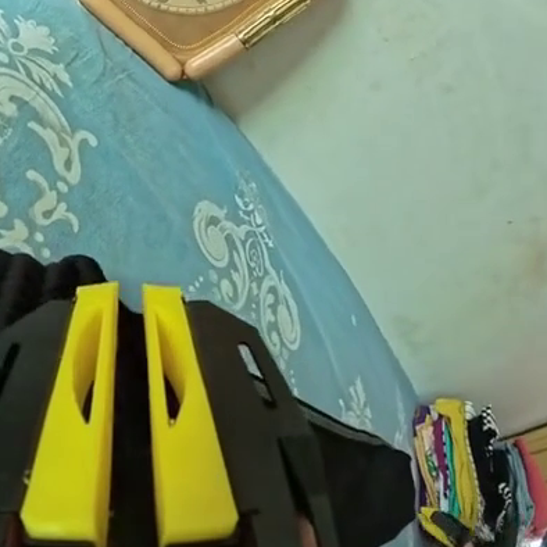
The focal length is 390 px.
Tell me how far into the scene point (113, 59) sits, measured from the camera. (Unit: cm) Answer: 45.8 centimetres
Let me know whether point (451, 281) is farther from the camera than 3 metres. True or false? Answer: false
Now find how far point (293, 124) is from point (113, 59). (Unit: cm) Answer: 40.3 centimetres
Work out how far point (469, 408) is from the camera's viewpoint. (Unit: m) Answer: 1.138 metres
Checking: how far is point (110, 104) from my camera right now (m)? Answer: 0.404 metres
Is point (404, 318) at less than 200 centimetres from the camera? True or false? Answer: true
